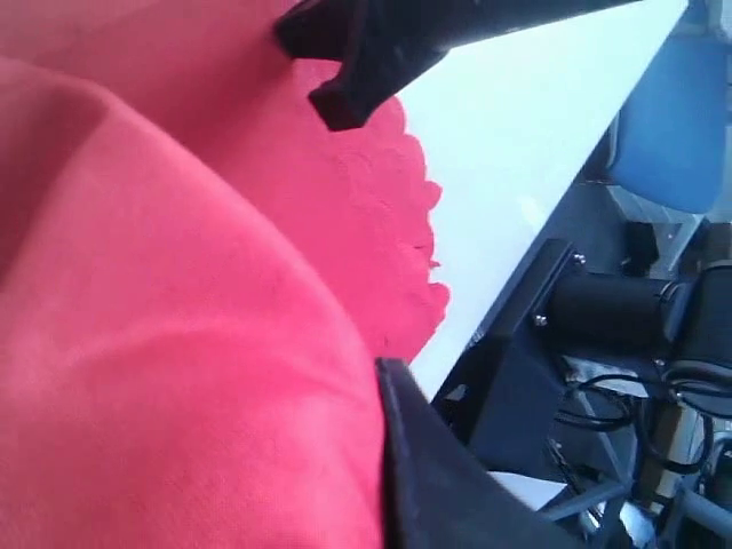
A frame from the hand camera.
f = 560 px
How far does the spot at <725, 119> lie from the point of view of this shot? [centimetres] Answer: 145.3 centimetres.
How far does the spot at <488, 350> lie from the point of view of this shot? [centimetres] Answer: 45.4 centimetres.
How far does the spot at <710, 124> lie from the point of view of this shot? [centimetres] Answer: 139.2 centimetres.
